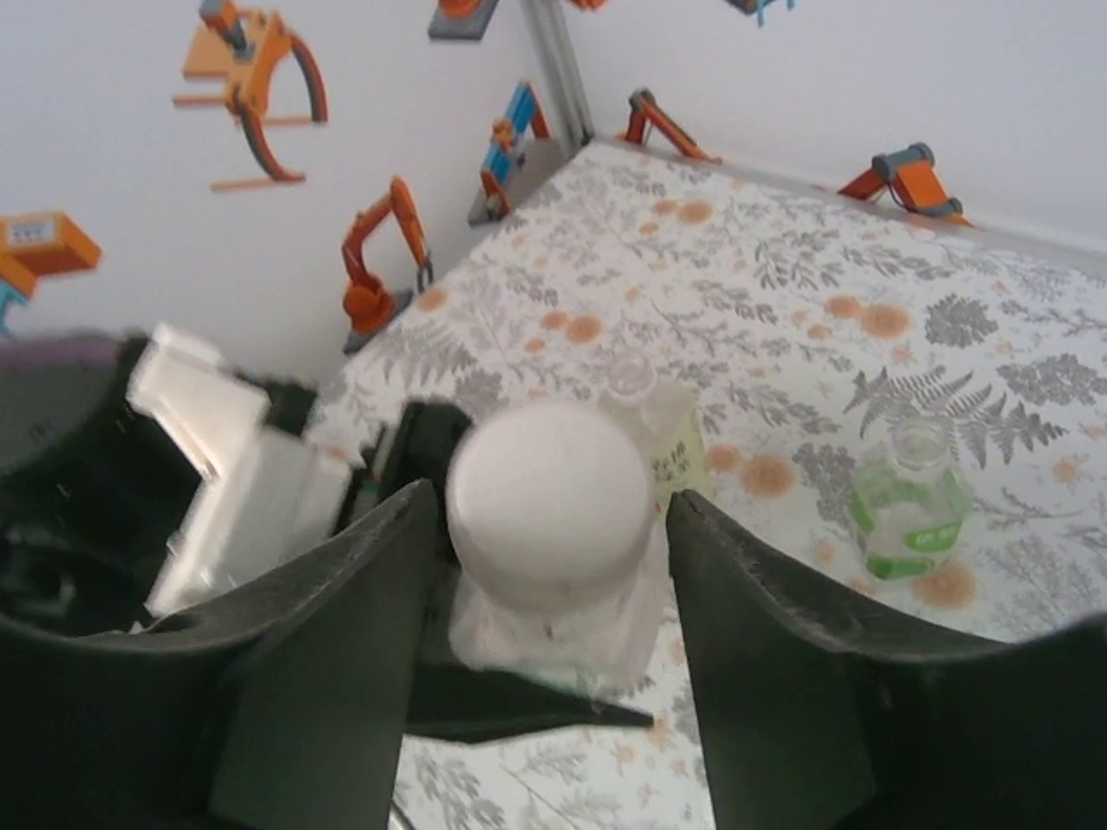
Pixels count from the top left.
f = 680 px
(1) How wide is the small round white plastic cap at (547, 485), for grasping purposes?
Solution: about 3.7 centimetres
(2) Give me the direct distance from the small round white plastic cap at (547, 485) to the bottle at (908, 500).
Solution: about 34.3 centimetres
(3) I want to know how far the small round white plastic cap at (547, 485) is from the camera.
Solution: about 12.5 centimetres
